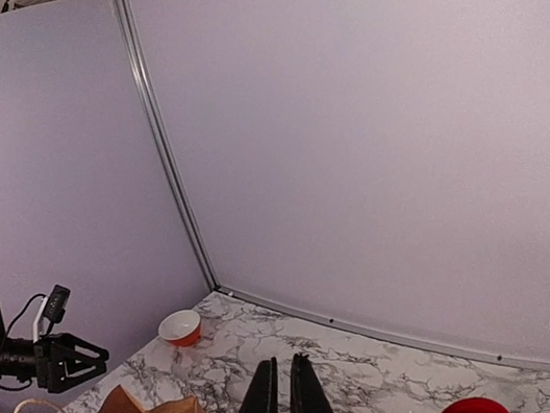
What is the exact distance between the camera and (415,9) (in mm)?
445

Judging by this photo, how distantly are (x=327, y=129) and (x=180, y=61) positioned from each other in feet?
1.393

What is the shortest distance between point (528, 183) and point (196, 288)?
0.959 m

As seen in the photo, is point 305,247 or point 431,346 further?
point 305,247

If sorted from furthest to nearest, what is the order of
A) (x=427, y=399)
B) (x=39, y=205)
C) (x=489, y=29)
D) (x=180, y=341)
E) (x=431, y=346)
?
(x=180, y=341) > (x=39, y=205) > (x=431, y=346) > (x=427, y=399) > (x=489, y=29)

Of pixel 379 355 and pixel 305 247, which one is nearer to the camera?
pixel 379 355

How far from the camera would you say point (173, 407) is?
0.345 metres

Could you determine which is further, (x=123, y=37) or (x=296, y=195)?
(x=123, y=37)

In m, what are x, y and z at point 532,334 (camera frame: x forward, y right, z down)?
(0.523, 0.479, 0.244)

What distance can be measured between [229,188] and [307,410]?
837 mm

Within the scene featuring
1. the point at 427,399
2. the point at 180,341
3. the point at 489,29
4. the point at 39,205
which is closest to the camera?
the point at 489,29

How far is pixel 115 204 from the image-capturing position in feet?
2.932

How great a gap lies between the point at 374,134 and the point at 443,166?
0.129 metres

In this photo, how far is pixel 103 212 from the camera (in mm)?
868

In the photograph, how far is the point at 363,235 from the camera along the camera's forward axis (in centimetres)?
69.0

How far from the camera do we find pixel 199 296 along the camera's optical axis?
3.648ft

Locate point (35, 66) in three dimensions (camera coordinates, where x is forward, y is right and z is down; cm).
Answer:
(69.6, -58.6, -33.4)

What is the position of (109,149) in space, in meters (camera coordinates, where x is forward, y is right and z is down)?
(0.873, -0.436, -0.147)

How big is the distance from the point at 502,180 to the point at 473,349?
368 mm

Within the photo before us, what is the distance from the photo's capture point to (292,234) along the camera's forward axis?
2.677 feet

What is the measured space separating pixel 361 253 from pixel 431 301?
6.84 inches

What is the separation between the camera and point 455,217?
54.8 centimetres

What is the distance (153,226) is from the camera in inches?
38.79
